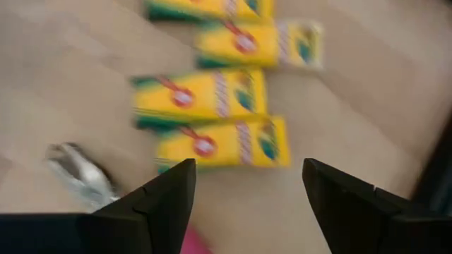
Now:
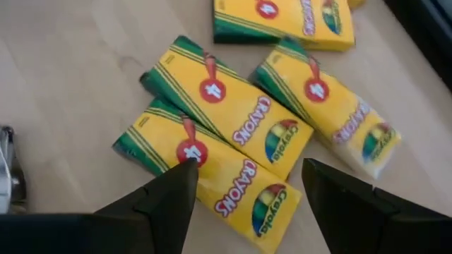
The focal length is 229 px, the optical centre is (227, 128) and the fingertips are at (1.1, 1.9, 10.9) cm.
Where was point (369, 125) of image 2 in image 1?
[294, 39]
